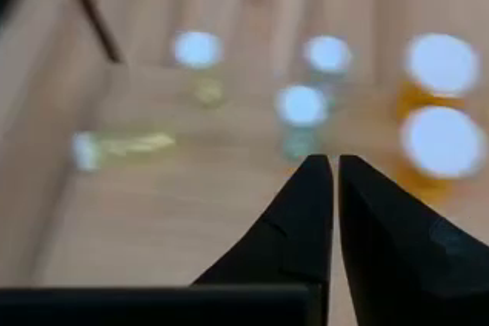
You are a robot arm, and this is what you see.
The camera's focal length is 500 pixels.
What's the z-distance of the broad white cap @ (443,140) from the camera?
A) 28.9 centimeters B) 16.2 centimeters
A
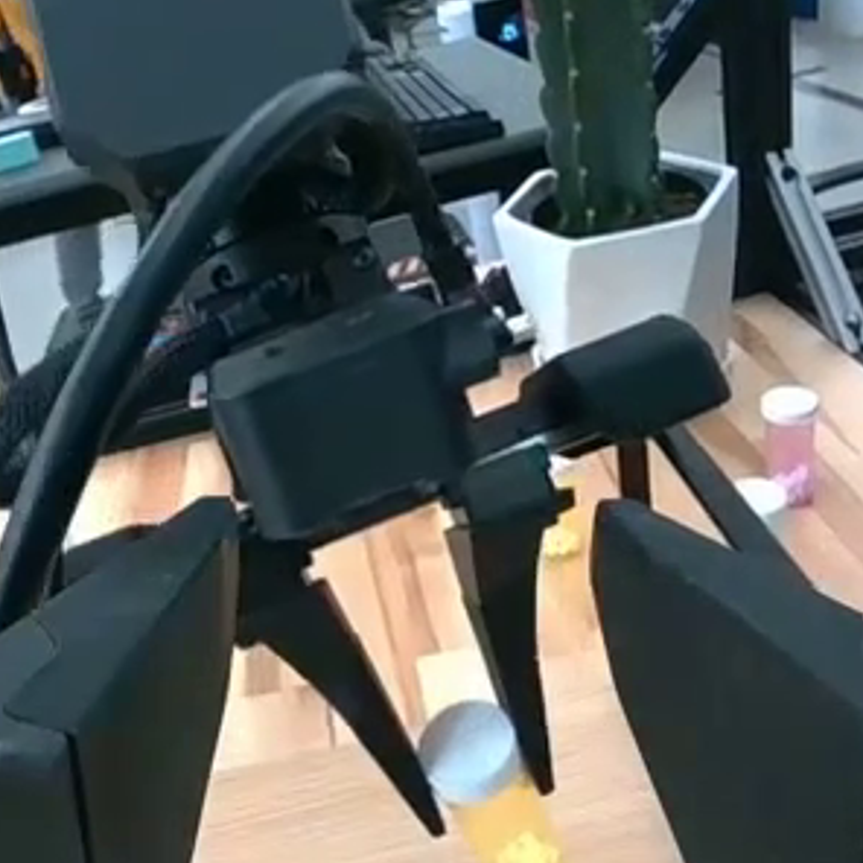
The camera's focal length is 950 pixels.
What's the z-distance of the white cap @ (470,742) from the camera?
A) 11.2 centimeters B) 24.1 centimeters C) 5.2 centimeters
B
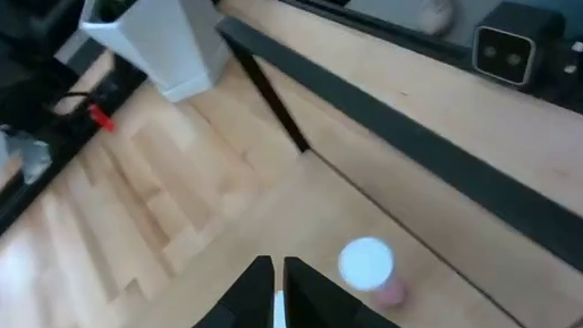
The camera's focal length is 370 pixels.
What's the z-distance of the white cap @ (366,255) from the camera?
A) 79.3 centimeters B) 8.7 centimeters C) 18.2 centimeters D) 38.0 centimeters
C
